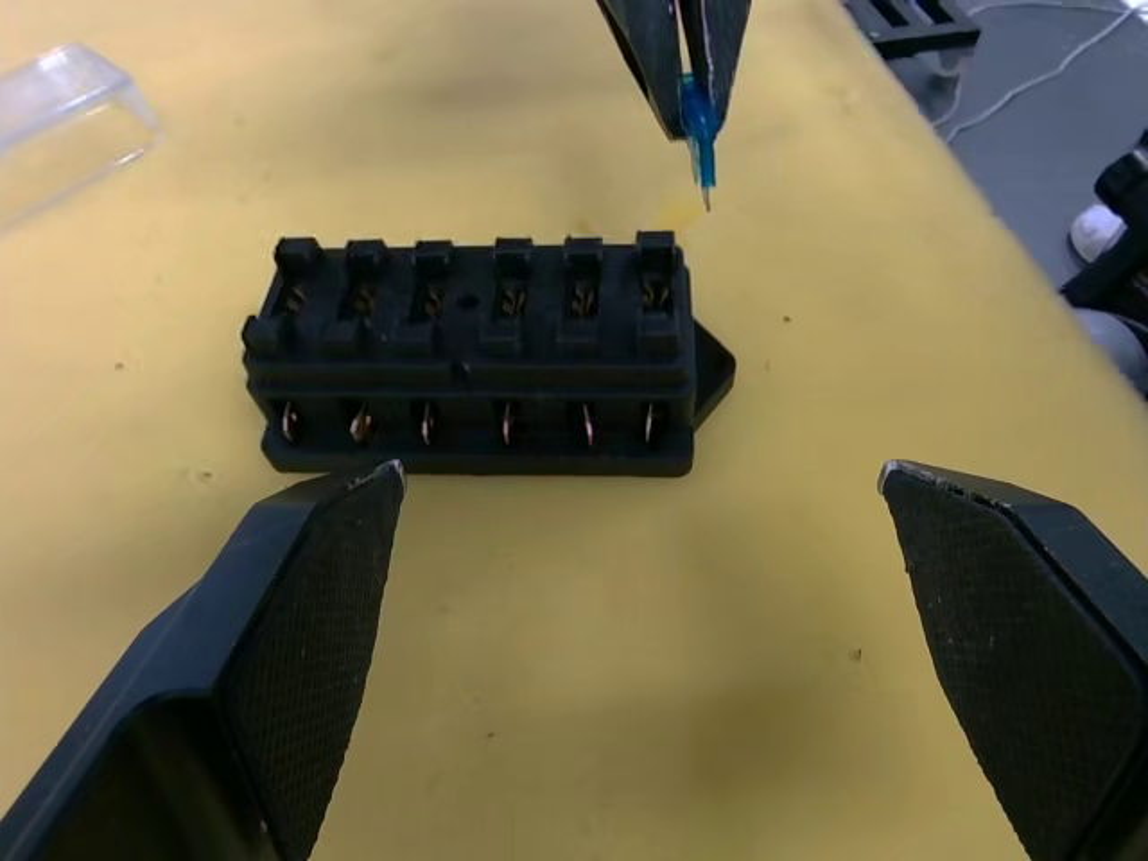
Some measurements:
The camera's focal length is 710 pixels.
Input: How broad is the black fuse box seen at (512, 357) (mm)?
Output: approximately 51 mm
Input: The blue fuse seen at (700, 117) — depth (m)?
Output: approximately 0.126 m
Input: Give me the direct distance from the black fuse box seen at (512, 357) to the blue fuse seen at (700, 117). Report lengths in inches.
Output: approximately 2.2 in
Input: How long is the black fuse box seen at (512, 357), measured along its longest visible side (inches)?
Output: approximately 4.2 in
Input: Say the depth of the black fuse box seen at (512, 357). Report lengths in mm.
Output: approximately 140 mm
